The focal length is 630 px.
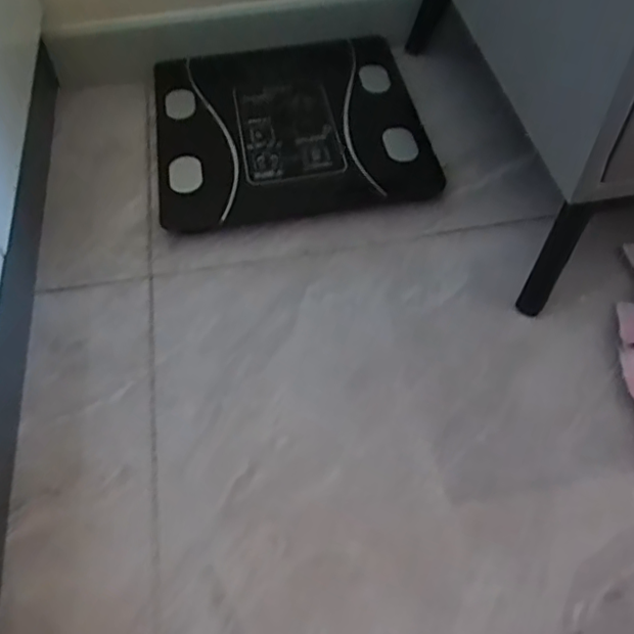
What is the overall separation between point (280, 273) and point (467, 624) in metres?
0.305

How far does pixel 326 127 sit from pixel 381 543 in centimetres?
38.6

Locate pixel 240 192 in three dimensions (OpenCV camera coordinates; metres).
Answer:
(-0.071, -0.115, 0.584)

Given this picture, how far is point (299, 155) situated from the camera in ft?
1.986

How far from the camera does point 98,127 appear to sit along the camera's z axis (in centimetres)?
64.3

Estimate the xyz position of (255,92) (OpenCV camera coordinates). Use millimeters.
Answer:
(-63, -227, 638)

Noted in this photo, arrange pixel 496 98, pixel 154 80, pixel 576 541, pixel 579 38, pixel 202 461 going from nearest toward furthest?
pixel 579 38 → pixel 576 541 → pixel 202 461 → pixel 496 98 → pixel 154 80

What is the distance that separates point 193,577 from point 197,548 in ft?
0.060

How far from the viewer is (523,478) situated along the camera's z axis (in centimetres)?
43.6

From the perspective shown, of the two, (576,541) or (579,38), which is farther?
(576,541)

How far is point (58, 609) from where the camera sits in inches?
15.85

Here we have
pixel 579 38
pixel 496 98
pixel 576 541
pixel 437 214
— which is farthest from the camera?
pixel 437 214

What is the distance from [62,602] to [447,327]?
340 millimetres

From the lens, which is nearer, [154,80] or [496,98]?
[496,98]

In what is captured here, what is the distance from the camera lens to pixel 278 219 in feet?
1.914

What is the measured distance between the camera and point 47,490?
0.445m

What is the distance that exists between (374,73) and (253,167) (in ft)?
0.552

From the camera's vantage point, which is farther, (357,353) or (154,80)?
(154,80)

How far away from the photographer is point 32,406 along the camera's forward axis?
0.479 meters

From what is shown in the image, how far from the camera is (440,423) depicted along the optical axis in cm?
46.0

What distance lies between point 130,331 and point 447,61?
15.26 inches

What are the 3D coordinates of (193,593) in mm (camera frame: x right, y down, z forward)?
(-80, 180, 411)

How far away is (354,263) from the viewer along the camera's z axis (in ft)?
1.805
